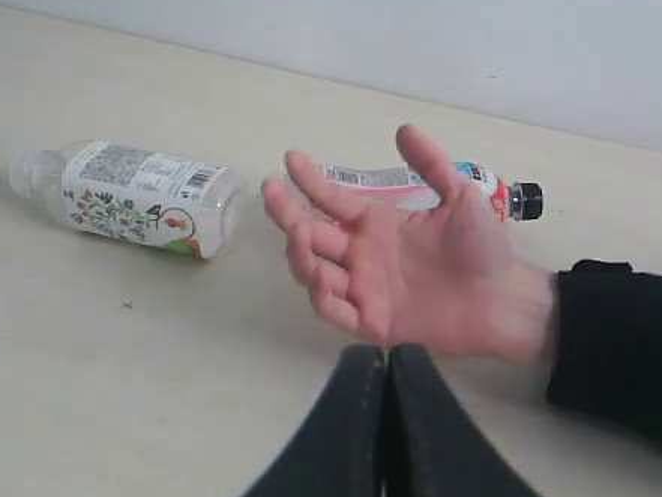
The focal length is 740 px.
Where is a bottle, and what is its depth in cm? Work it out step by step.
Position in the image: (116, 191)
Edges: (11, 166), (238, 219)
Apparent size = sqrt((238 - 11)^2 + (219 - 166)^2) = 233 px
Actual size: about 18.4 cm
Distance = focal length * actual size / apparent size = 740 * 18.4 / 233 = 58.4 cm
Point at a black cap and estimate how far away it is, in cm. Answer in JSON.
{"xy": [532, 195], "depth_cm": 59.0}
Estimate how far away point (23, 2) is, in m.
0.90
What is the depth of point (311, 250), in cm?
42.2
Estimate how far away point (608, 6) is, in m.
0.67
